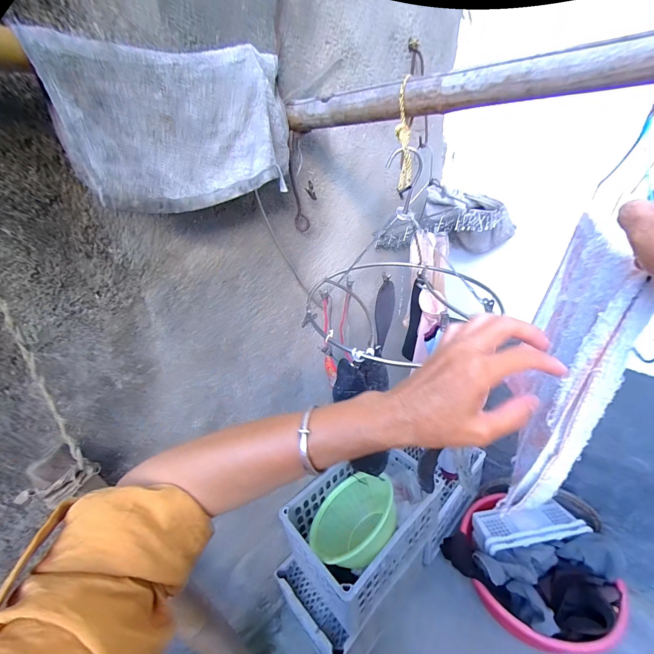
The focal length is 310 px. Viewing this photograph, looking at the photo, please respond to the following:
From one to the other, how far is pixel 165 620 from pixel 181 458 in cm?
10.7

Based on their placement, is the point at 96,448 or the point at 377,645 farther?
the point at 377,645

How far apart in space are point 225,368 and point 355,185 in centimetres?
52.1

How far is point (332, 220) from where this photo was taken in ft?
2.40

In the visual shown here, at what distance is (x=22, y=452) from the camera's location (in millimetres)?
448

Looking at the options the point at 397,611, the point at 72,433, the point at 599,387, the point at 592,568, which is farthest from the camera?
the point at 397,611

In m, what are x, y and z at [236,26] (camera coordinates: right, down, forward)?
(-0.139, -0.461, 0.479)

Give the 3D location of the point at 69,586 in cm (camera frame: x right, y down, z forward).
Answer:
(-15.0, 15.1, 18.0)

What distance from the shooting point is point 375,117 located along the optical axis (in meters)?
0.45

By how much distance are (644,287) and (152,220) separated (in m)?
0.57

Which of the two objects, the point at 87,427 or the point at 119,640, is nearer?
the point at 119,640

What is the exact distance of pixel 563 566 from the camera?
0.95 metres

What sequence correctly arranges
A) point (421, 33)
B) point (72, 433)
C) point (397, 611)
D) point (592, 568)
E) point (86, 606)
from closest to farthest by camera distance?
point (86, 606), point (72, 433), point (421, 33), point (592, 568), point (397, 611)

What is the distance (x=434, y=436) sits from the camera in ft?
0.74

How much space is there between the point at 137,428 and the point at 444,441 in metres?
0.52

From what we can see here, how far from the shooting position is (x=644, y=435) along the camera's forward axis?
0.95 metres

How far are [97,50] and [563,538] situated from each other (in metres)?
1.52

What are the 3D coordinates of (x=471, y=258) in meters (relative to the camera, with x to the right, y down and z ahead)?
(0.485, -0.231, 1.042)

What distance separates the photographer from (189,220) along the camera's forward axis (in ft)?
1.65

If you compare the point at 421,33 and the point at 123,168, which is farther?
the point at 421,33

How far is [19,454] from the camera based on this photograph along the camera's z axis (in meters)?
0.45

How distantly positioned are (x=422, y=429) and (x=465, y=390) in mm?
42

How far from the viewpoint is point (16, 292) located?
387mm
